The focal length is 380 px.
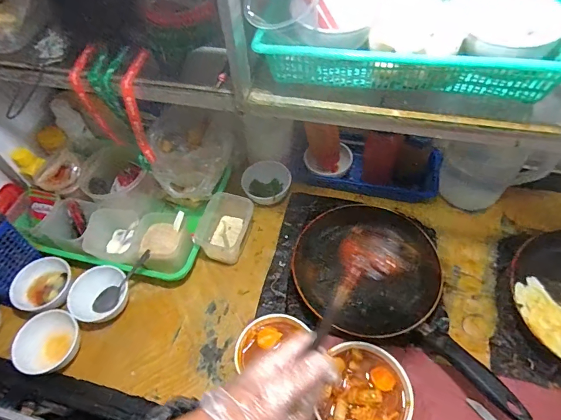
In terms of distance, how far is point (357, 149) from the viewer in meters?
0.735

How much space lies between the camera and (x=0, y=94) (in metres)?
0.649

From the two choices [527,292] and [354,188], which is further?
[354,188]

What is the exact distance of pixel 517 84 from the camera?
358 millimetres

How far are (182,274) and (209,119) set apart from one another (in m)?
0.303

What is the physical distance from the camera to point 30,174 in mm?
710

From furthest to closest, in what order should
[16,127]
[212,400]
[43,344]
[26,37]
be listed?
[16,127] → [43,344] → [26,37] → [212,400]

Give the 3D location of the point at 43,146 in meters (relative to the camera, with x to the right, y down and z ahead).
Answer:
(-0.464, -0.125, 0.743)

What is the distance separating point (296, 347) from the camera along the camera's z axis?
1.174 ft

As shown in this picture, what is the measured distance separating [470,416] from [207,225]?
49.2 cm

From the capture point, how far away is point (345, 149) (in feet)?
2.421

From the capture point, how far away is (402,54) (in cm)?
35.6

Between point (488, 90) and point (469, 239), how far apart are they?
1.246 feet

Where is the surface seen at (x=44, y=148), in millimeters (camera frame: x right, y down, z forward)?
(-466, -121, 748)

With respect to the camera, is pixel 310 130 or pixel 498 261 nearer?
pixel 498 261

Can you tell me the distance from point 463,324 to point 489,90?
14.95 inches

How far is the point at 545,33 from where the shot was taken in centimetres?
35.0

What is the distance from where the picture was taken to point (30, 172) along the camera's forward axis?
27.85 inches

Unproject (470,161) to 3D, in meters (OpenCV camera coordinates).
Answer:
(0.341, -0.088, 0.679)

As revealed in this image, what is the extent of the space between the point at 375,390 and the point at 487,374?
14.2 centimetres

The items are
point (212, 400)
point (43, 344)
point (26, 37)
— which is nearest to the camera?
point (212, 400)

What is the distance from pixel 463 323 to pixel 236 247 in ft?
1.249

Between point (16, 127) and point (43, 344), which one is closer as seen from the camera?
point (43, 344)
